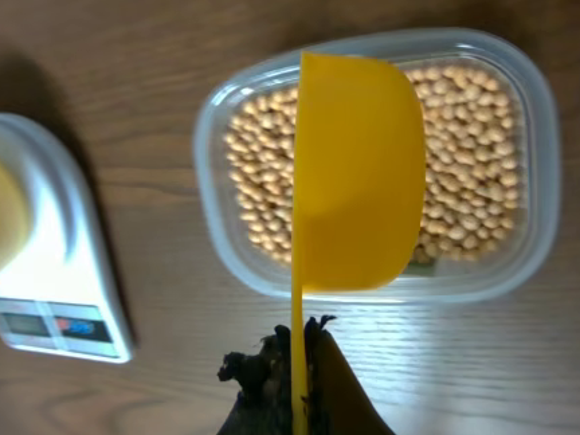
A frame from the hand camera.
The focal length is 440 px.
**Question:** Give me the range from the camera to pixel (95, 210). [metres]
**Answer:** 0.353 metres.

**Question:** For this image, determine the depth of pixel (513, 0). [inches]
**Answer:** 8.4 inches.

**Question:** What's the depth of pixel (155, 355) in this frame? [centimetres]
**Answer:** 38.0 centimetres.

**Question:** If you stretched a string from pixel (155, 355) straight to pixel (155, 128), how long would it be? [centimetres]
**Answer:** 19.8 centimetres.

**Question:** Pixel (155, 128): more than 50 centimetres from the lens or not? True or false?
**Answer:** False.

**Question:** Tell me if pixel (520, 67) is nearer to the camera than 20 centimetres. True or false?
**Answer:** True.

